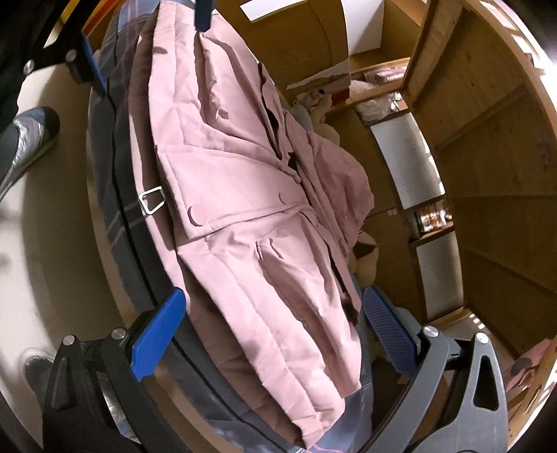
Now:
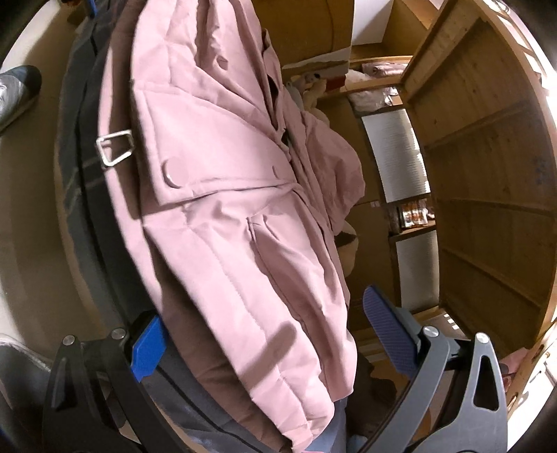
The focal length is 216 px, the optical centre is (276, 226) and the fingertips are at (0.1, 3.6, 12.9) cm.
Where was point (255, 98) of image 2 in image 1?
[256, 136]
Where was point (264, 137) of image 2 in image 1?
[270, 168]
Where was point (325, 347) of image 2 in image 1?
[327, 344]
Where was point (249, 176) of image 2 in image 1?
[256, 207]
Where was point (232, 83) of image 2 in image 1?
[234, 129]
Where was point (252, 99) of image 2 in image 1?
[254, 138]
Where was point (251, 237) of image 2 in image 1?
[259, 257]
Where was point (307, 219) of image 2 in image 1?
[311, 237]
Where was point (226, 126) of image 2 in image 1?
[233, 168]
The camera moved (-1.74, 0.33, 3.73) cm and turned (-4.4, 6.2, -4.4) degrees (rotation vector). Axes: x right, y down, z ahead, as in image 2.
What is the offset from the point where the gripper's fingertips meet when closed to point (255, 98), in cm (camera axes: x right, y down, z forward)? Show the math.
Match in image 1: (256, 136)
Lens distortion: too large to triangulate
Estimated depth ≈ 19.7 cm
Right of the camera ≈ -2.2 cm
Down from the camera ≈ -13.4 cm
From the fingertips = (right, down, depth) - fingertips = (-2.2, -13.4, 19.7) - (0.1, 3.6, 12.9) = (-2.3, -17.0, 6.8) cm
Between the fingers? no
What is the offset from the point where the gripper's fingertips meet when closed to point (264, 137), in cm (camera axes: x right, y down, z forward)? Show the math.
Match in image 1: (270, 168)
Lens distortion: too large to triangulate
Estimated depth ≈ 22.7 cm
Right of the camera ≈ -1.3 cm
Down from the camera ≈ -10.0 cm
From the fingertips = (right, down, depth) - fingertips = (-1.3, -10.0, 22.7) - (0.1, 3.6, 12.9) = (-1.4, -13.6, 9.8) cm
Between the fingers? no
